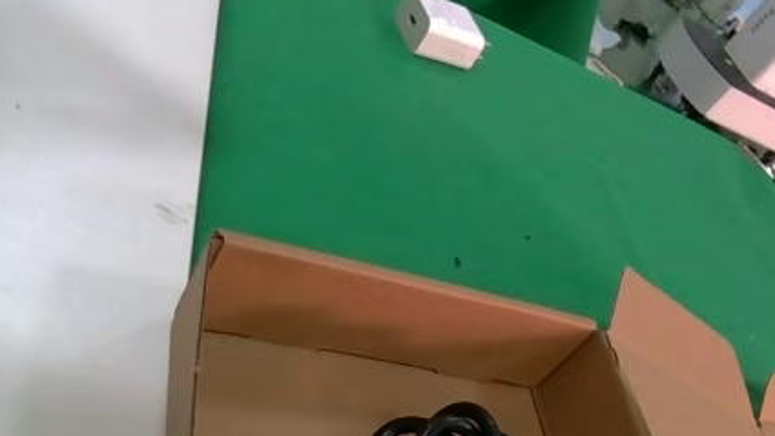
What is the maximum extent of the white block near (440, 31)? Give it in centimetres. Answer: 6.7 cm
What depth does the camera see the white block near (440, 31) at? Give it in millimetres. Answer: 498 mm
